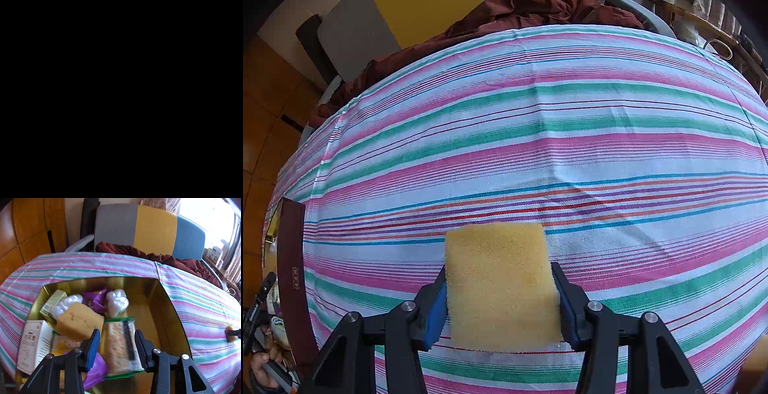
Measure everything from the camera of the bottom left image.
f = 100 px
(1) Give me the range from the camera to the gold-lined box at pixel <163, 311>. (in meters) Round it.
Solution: 0.19 meters
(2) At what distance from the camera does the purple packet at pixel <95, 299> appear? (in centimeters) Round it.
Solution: 19 centimeters
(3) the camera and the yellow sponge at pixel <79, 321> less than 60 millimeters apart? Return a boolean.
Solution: false
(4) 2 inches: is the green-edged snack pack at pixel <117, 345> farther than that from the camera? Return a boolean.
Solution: true
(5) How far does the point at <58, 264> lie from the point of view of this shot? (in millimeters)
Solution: 355 millimeters
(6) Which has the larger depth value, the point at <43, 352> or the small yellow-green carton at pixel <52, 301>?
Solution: the small yellow-green carton at pixel <52, 301>
